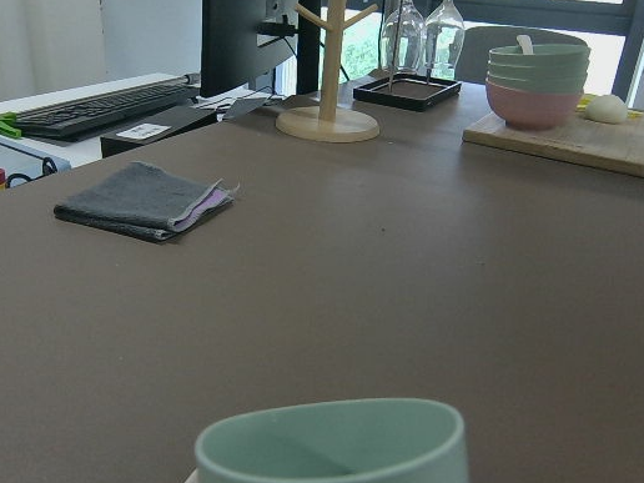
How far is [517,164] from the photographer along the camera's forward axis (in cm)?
72.9

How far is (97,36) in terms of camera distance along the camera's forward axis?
80.80 inches

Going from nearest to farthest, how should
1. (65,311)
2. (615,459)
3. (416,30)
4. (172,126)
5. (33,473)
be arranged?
(33,473) < (615,459) < (65,311) < (172,126) < (416,30)

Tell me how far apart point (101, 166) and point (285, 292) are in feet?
1.06

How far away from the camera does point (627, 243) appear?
53.6cm

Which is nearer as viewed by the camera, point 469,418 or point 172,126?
point 469,418

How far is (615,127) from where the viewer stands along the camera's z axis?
2.876 feet

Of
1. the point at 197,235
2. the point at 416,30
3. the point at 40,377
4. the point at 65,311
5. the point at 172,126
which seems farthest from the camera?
the point at 416,30

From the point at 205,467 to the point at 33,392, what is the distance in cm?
21.5

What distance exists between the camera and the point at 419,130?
84.9cm

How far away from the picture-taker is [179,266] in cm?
44.6

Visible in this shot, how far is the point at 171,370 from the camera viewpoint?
1.102 feet

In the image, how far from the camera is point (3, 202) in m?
0.53

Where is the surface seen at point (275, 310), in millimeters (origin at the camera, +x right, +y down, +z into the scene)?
(-32, 47, 400)

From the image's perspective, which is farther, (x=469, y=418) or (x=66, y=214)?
(x=66, y=214)

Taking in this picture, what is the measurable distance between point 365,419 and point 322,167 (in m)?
0.52

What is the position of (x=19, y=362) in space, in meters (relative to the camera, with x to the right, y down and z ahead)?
(-0.176, 0.070, 0.331)

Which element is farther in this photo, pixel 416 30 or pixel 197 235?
pixel 416 30

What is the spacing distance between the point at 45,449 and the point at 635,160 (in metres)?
0.71

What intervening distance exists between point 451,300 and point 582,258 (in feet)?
0.49

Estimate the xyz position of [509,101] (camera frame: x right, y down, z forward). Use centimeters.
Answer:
(25.4, -19.0, 79.6)

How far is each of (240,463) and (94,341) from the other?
0.697 ft

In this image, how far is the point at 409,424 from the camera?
176 mm
